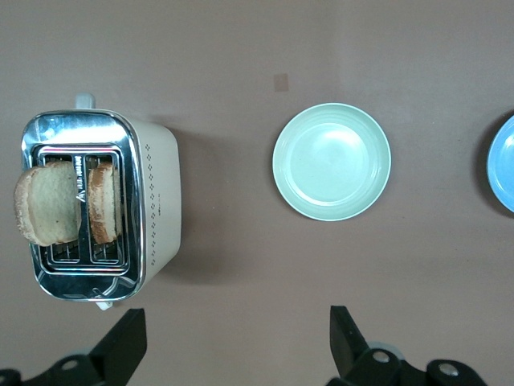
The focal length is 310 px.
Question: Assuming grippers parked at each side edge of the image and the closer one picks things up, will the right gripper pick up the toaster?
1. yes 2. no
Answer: 2. no

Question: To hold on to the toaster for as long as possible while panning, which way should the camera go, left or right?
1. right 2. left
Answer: 2. left

